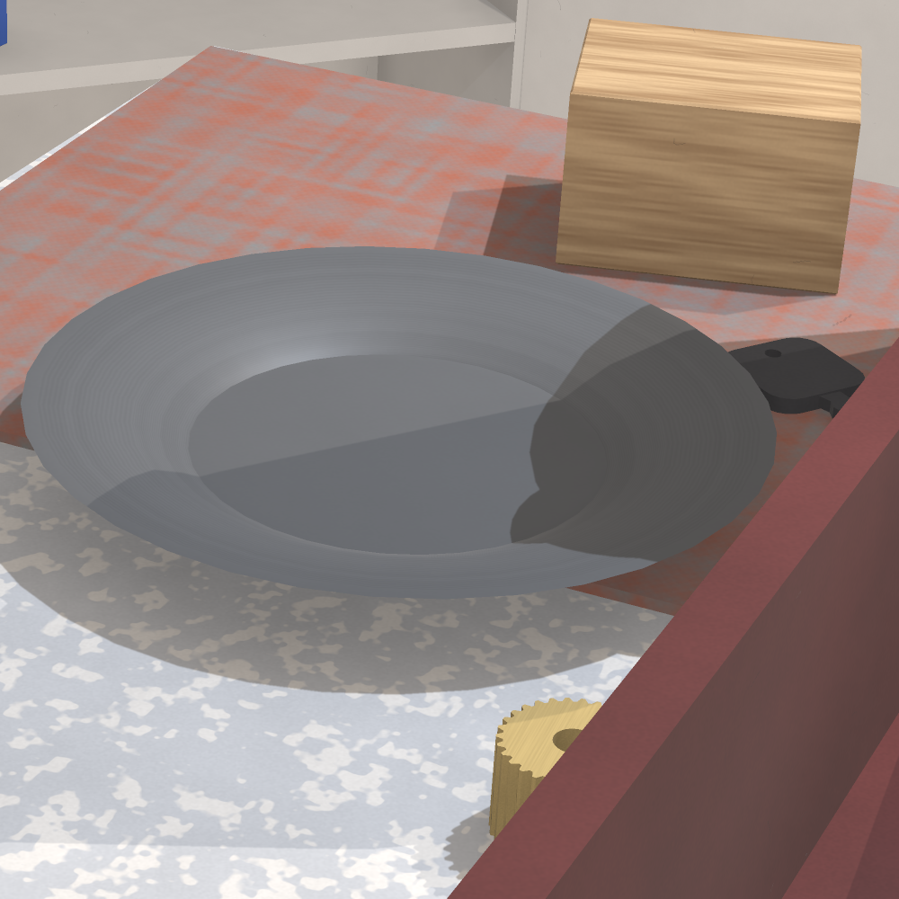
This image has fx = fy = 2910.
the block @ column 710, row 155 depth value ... 67.2 cm
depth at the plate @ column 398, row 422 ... 60.5 cm
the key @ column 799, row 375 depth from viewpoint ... 63.7 cm
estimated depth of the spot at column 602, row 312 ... 63.7 cm
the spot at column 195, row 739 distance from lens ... 51.0 cm
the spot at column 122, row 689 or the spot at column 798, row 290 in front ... The spot at column 122, row 689
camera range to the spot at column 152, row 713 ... 51.7 cm
